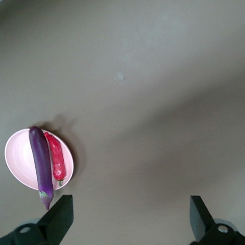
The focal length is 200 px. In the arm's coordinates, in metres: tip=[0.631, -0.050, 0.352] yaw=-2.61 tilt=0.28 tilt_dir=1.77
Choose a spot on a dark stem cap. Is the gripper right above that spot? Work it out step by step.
Dark stem cap: pixel (42, 165)
Where the gripper would land: (153, 100)
Error right in the image ≈ -0.289 m
Error up in the image ≈ -0.157 m
Image right, in the arm's axes = (cos(yaw), sin(yaw)) = (cos(-2.61), sin(-2.61)) = (-0.862, -0.507)
Image up, in the arm's axes = (-sin(yaw), cos(yaw)) = (0.507, -0.862)
Move = error right × image right + error up × image up = -0.289 × (-0.862, -0.507) + (-0.157) × (0.507, -0.862) = (0.170, 0.282) m
New position = tip + move = (0.631, -0.050) + (0.170, 0.282) = (0.801, 0.232) m
Length of the move = √(0.170² + 0.282²) = 0.329 m
Lined up (within 0.02 m)? 0.329 ≥ 0.02, so no
